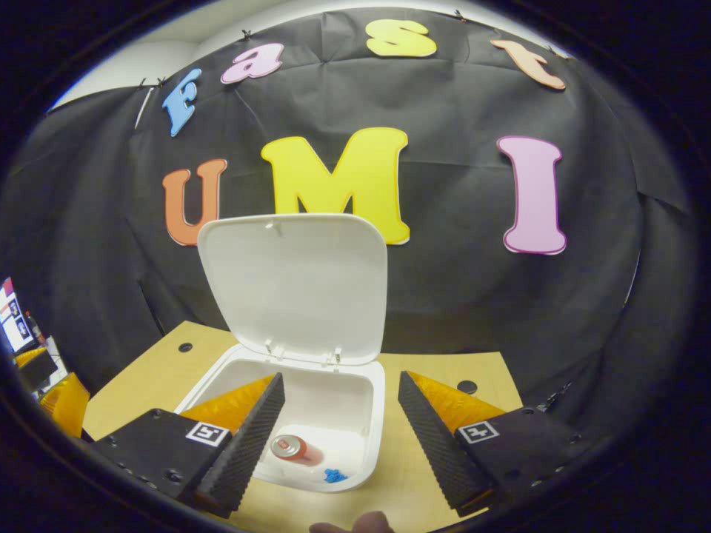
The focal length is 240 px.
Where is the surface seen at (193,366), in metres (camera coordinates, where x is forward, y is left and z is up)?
(0.514, 0.468, -0.327)

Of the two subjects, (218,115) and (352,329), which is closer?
(352,329)

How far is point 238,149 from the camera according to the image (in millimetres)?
515

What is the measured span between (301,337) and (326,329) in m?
0.036

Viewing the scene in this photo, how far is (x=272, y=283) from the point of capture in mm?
218

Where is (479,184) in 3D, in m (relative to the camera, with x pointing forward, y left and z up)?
(0.424, -0.264, 0.197)

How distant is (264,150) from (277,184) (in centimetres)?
11.8

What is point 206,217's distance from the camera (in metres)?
0.588

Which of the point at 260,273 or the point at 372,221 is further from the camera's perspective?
the point at 372,221

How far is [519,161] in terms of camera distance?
367 mm

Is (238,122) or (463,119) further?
(238,122)

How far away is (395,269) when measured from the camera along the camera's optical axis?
525 millimetres

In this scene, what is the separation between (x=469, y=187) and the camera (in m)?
0.433

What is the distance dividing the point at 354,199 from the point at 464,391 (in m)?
0.575

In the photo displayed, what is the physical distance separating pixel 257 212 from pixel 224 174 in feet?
0.582

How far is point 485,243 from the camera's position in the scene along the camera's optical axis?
45.5 centimetres

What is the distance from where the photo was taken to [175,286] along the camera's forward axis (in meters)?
0.692
